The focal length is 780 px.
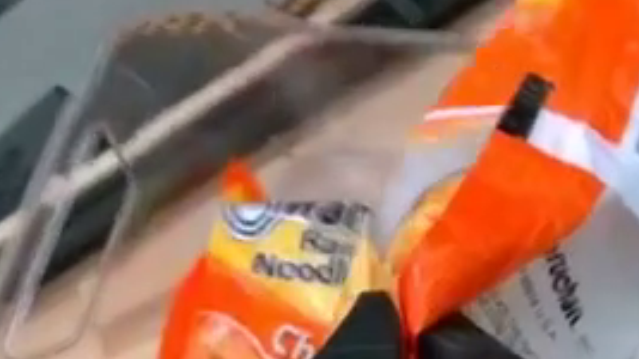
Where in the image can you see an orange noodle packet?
(587, 96)

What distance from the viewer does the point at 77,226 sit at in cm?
36.1

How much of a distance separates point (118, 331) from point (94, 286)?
2.7 cm

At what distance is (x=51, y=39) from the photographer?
152.8cm

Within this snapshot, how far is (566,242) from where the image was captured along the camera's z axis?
0.375ft

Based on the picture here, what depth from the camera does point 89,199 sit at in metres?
0.361

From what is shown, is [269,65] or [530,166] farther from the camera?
[269,65]

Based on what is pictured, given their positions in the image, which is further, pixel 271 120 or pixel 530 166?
pixel 271 120

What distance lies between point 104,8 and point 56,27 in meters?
0.102

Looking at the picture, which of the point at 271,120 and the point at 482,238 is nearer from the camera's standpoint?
the point at 482,238

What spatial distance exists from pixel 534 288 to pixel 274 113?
23.3 centimetres

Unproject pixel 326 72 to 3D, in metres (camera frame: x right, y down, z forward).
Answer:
(0.003, -0.044, 0.325)

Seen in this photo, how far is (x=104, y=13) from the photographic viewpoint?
60.04 inches

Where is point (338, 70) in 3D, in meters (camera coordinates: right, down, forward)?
(0.008, -0.045, 0.323)

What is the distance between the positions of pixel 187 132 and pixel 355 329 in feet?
0.879

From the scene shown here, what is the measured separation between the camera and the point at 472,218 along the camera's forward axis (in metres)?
0.107

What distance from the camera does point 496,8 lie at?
303 millimetres

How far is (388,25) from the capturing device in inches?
12.41
